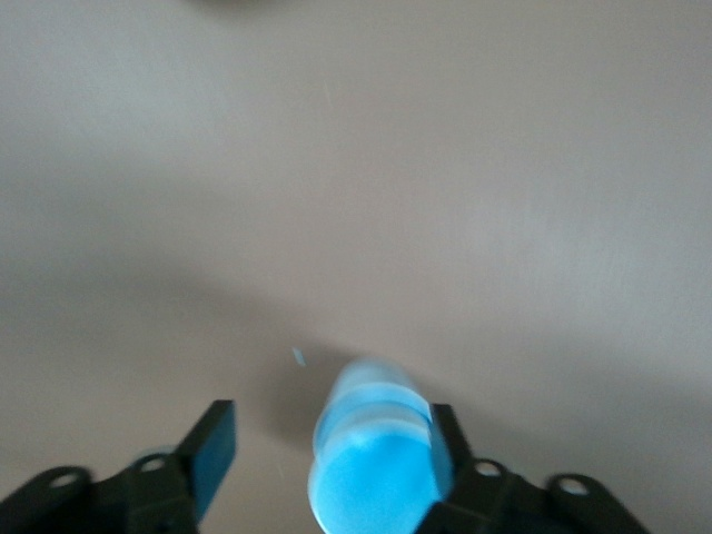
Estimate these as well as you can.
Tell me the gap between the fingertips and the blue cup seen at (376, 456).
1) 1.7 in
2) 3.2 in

1

